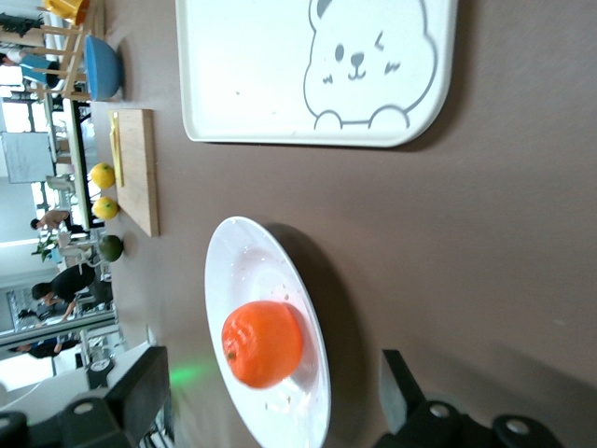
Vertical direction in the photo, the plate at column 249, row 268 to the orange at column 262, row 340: down.
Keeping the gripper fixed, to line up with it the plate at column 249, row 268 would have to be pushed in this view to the right.
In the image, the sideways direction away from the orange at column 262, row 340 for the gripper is right.
